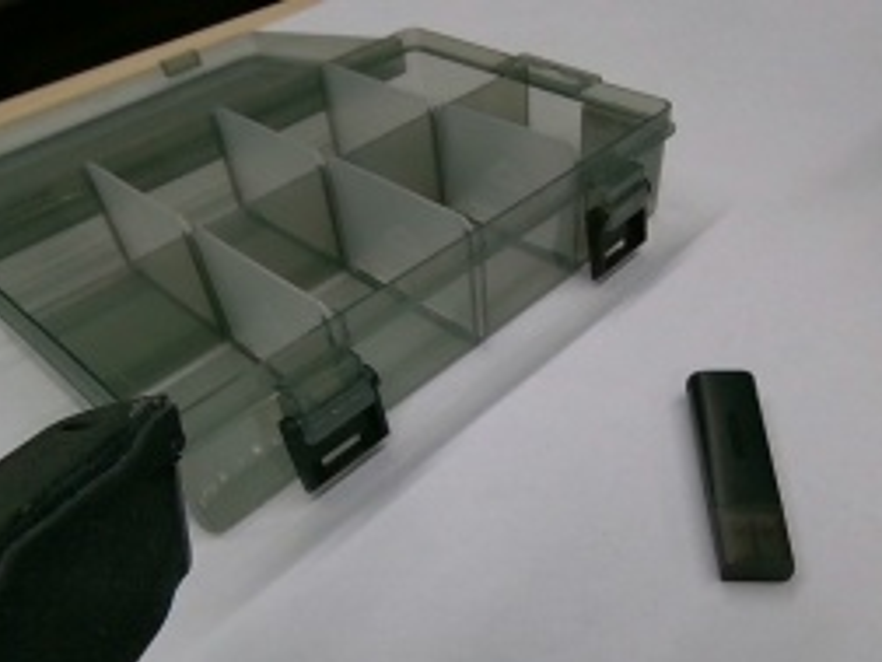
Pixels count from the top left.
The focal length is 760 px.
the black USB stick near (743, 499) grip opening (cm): 1.6
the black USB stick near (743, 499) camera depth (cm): 17.9
